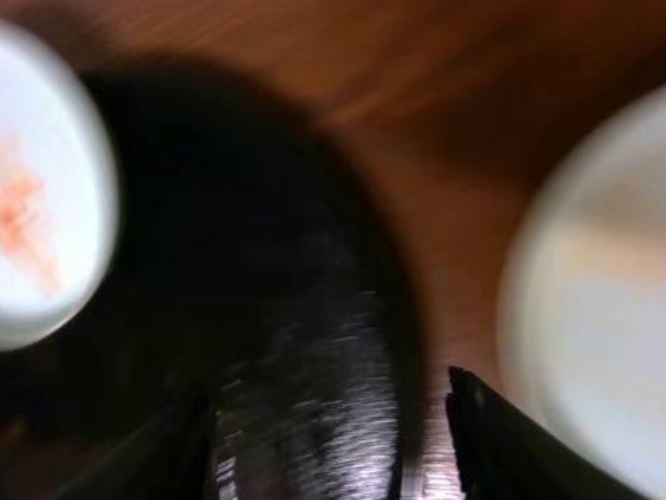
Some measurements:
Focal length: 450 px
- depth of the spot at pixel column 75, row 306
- It's about 26.8 centimeters away.
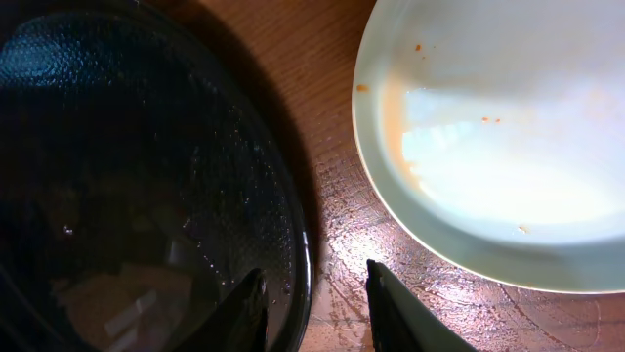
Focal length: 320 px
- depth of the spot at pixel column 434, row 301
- It's about 20.1 centimeters away.
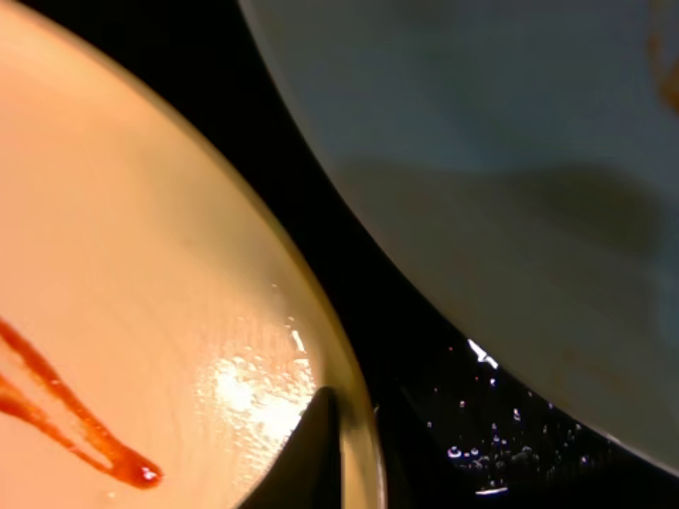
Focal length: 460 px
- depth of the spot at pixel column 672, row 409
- It's about 6.2 centimeters away.
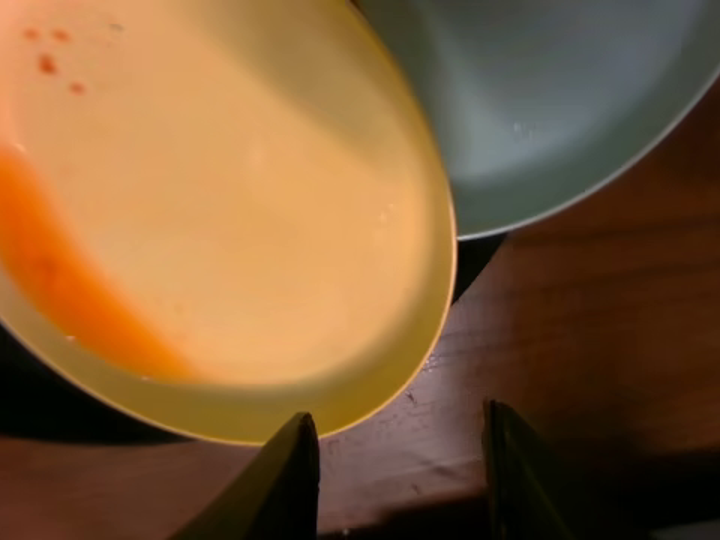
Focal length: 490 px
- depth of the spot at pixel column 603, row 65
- It's about 15.7 centimeters away.
